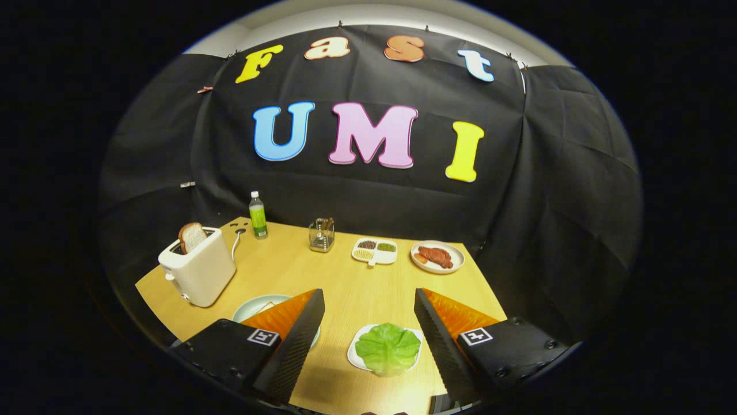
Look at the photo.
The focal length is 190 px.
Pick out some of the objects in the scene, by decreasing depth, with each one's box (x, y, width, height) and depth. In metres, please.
- blue letter U: [253, 101, 62, 60], 0.753 m
- pink letter M: [329, 103, 89, 66], 0.695 m
- yellow letter I: [446, 121, 38, 61], 0.683 m
- green plastic bottle: [249, 191, 19, 48], 0.651 m
- white divided tray: [351, 237, 47, 30], 0.634 m
- white plate: [410, 240, 55, 34], 0.630 m
- cooked meat: [418, 247, 35, 22], 0.614 m
- white plate: [232, 295, 88, 54], 0.314 m

